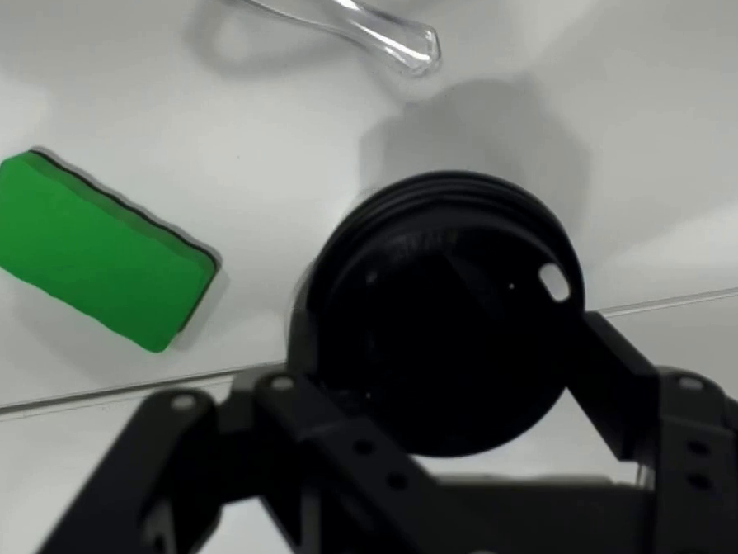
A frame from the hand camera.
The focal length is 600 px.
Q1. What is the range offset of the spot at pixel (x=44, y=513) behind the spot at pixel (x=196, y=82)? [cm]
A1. 10.1 cm.

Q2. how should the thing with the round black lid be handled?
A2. keep it upright and grip it gently around the sides, in case there's liquid inside.

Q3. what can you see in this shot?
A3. a green eraser-like block, a round black lid, a clear plastic handle, and black gripper jaws

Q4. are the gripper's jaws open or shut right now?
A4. they're open, with one on either side of the round black lid.

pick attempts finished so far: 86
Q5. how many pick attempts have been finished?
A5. 86 pick attempts

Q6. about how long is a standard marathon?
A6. a marathon is about 42.2 kilometres, or 26.2 miles.

